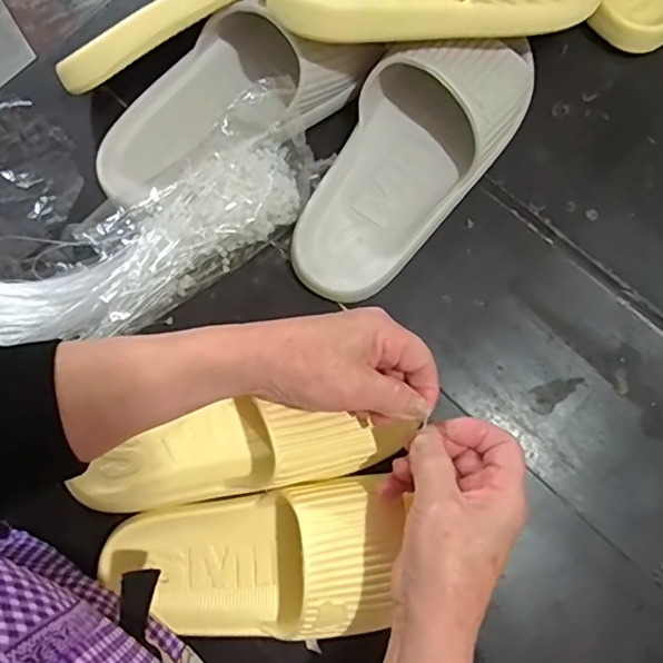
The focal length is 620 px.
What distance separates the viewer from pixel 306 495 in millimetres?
381

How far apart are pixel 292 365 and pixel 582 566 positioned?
0.880ft

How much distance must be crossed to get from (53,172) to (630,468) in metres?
0.469

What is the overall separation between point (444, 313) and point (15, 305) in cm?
31.1

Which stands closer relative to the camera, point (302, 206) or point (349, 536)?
point (349, 536)

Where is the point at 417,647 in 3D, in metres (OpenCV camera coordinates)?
(0.044, 0.161, 0.317)

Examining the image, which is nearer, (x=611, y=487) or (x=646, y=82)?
(x=611, y=487)

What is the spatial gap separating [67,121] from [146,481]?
0.265 meters

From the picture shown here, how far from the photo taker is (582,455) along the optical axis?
45.4cm

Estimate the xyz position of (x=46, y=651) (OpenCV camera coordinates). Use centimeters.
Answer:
(-9.8, 11.0, 21.4)

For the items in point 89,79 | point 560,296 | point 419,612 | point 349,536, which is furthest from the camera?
point 560,296

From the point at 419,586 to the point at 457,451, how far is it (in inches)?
3.40

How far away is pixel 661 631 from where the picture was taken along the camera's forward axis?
0.432m

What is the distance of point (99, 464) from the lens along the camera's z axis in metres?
0.418

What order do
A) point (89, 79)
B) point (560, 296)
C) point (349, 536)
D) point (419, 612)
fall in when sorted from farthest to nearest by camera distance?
point (560, 296) → point (89, 79) → point (349, 536) → point (419, 612)

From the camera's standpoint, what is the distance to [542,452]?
0.451 metres

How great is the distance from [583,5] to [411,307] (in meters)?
0.252

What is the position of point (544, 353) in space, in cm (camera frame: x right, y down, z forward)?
(16.0, 1.6, 46.7)

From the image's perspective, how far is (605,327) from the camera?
1.544 ft

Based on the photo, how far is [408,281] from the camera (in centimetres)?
47.0

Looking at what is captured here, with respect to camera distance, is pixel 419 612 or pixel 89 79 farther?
pixel 89 79

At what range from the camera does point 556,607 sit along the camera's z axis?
43.4 cm

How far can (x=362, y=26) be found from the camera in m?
0.406
